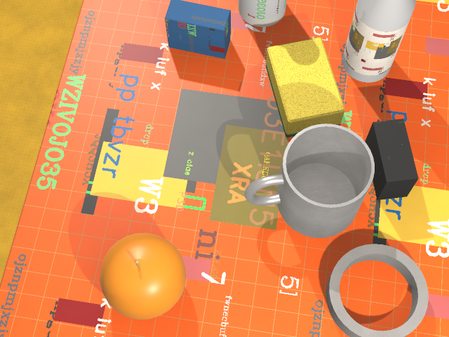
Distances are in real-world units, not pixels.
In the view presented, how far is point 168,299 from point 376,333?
19.9cm

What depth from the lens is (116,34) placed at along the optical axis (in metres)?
0.828

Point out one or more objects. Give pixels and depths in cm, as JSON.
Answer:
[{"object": "mug", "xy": [321, 178], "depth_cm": 74.8}, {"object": "box", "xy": [198, 28], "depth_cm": 76.9}]

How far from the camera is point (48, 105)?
5.608ft

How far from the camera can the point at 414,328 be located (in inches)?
26.17

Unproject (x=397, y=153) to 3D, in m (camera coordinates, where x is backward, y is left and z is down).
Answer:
(-0.709, -0.175, -0.015)

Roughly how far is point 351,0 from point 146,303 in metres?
0.446

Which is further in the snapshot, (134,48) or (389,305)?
(134,48)

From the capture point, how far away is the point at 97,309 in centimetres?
69.8

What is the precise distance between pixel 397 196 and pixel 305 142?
4.78 inches

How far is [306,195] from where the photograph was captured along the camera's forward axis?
0.741 metres

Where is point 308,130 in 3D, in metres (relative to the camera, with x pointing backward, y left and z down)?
(-0.675, -0.081, -0.037)

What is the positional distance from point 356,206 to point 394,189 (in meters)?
0.073

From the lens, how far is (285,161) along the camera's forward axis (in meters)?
0.662

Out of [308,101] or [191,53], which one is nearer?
[308,101]

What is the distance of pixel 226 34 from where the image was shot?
0.784 m

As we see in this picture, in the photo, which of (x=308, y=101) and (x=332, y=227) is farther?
(x=308, y=101)

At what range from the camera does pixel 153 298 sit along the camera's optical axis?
638 mm
